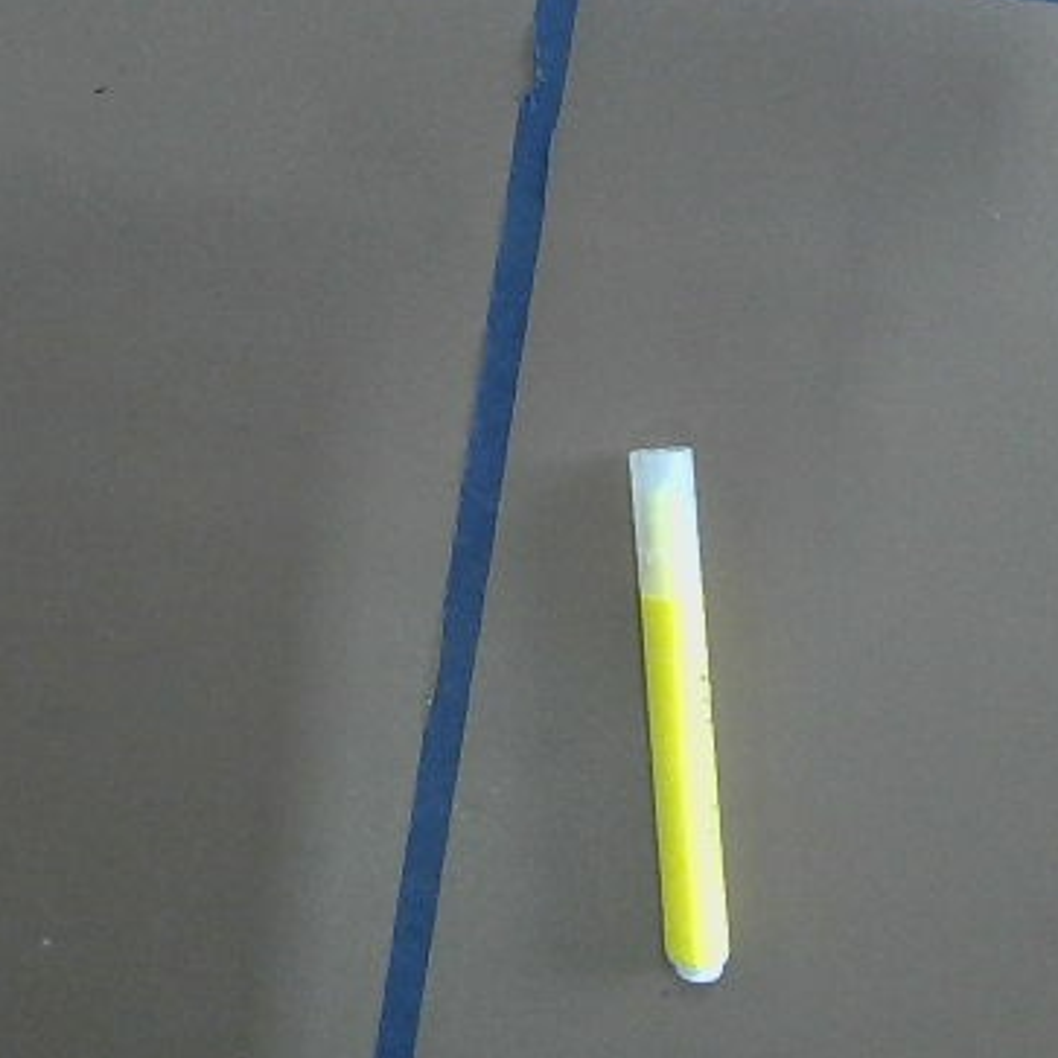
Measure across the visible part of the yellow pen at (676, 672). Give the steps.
True size: about 13.2 cm
Edges: (660, 451), (699, 980)
Apparent size = sqrt((699 - 660)^2 + (980 - 451)^2) = 530 px
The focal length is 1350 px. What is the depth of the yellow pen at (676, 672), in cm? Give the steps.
Distance from the camera = focal length * true size / apparent size = 1350 * 13.2 / 530 = 33.6 cm
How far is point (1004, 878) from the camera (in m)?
0.341
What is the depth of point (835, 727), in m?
0.340
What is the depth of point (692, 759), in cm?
33.6
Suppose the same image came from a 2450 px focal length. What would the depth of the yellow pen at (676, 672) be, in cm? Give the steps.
Distance from the camera = focal length * true size / apparent size = 2450 * 13.2 / 530 = 61.0 cm
